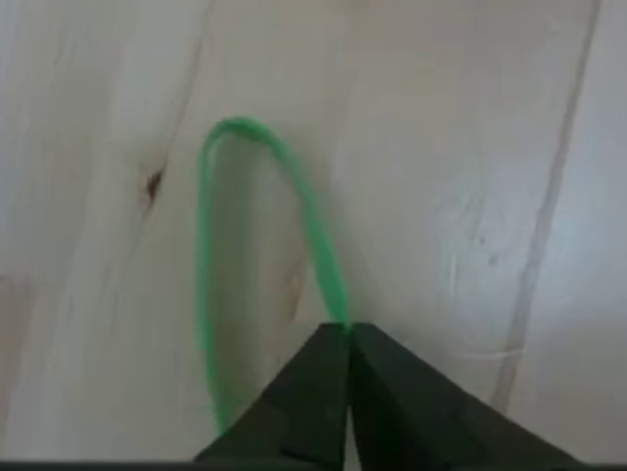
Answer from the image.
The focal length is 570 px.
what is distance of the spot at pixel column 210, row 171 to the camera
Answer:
11 centimetres
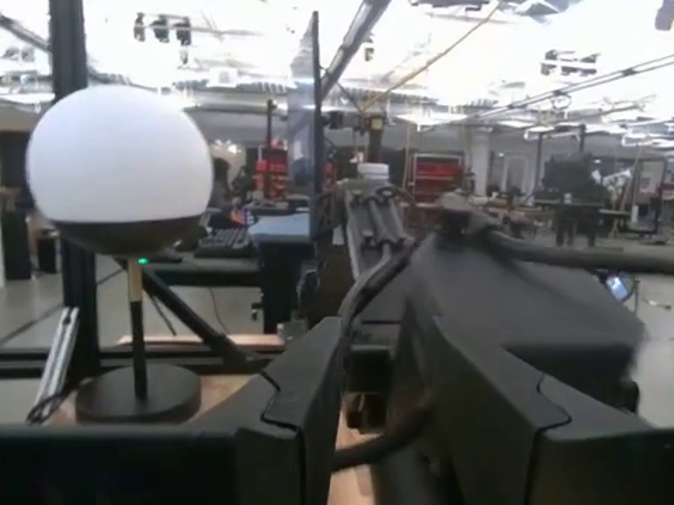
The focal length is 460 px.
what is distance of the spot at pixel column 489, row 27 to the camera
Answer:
465 centimetres
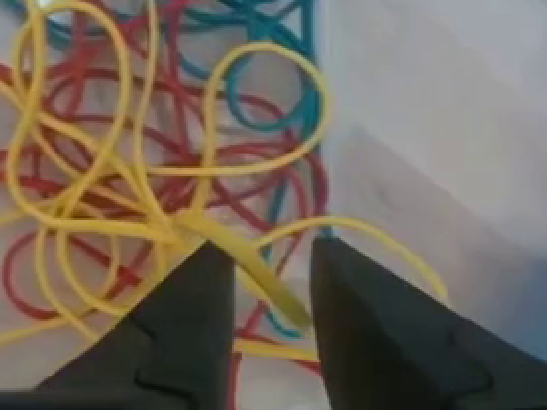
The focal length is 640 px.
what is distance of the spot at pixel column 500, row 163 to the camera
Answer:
21 centimetres
